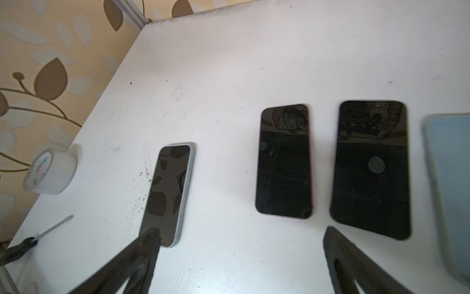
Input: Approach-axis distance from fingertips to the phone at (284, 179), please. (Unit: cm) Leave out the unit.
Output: 11.1
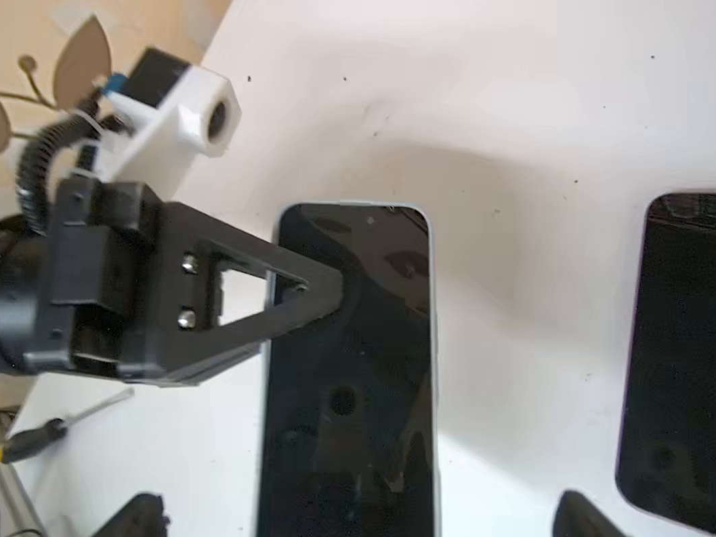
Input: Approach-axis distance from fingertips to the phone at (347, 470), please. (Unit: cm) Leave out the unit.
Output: 6.6
